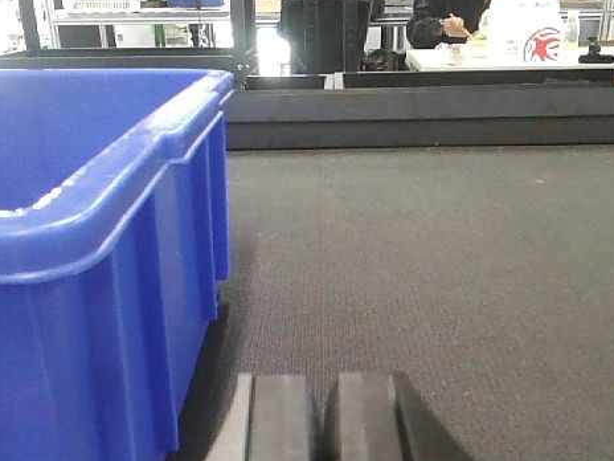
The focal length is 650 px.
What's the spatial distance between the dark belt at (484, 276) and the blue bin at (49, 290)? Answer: 40.9 centimetres
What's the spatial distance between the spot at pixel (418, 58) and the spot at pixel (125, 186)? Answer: 212.3 centimetres
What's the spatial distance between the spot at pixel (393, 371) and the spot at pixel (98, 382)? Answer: 22.4 centimetres
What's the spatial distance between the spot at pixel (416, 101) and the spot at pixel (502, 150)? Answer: 13.6 centimetres
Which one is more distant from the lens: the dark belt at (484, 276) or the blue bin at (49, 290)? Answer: the dark belt
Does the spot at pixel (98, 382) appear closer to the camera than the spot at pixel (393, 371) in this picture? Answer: yes
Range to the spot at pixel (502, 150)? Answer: 90.0 centimetres
